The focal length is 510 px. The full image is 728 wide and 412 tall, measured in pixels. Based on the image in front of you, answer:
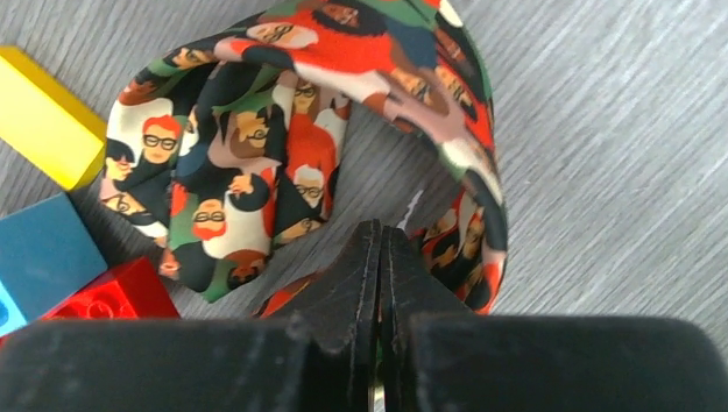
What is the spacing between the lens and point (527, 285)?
0.621 feet

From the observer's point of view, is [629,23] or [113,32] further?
[113,32]

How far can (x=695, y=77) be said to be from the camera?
156mm

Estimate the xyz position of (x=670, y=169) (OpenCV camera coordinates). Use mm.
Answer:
(105, -13, 166)

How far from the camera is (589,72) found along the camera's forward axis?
160 mm

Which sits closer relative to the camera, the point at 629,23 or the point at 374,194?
the point at 629,23

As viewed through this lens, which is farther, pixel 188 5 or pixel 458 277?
pixel 188 5

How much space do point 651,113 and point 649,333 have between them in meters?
0.154

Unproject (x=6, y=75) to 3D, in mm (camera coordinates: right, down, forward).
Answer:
(-125, -46, 180)

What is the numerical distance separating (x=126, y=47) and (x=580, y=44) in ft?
0.520

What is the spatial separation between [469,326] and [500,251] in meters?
0.082

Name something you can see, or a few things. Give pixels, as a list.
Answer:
- tie [278, 134]

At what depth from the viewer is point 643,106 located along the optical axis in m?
0.161

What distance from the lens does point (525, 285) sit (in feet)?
0.621

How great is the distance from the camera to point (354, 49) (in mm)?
108

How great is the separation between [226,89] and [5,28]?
107 mm

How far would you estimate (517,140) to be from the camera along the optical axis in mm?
172

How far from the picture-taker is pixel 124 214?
16.6cm
